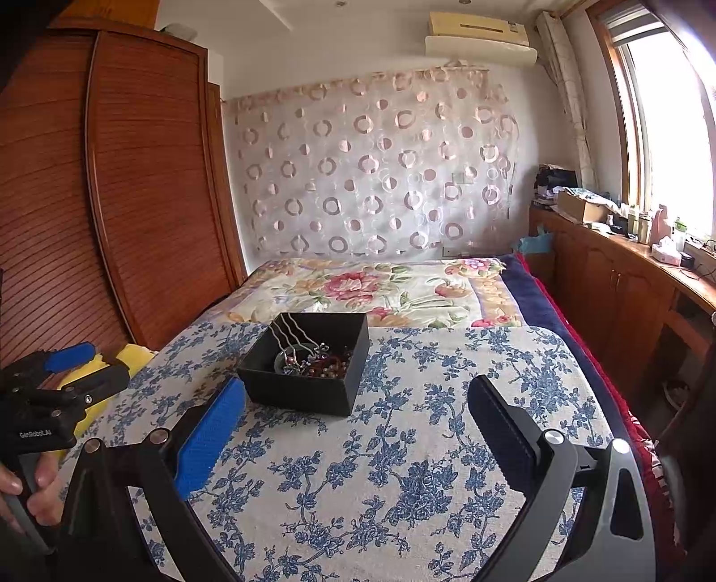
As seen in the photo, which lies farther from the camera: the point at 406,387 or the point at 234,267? The point at 234,267, I'd say.
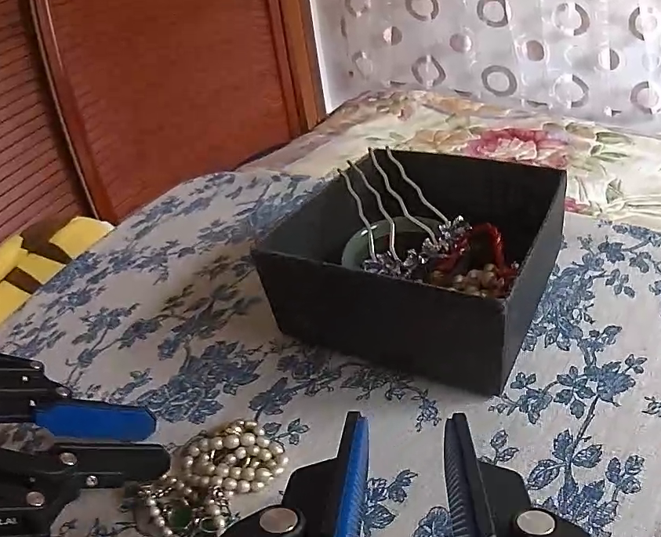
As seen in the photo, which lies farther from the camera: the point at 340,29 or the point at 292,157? The point at 340,29, I'd say.
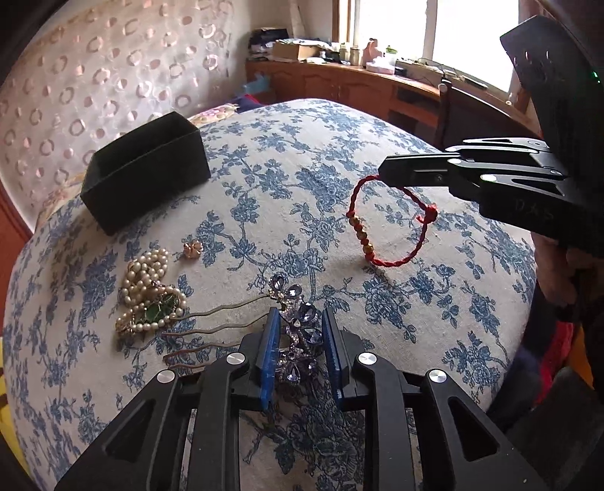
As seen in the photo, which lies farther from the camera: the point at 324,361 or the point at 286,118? The point at 286,118, I'd say.
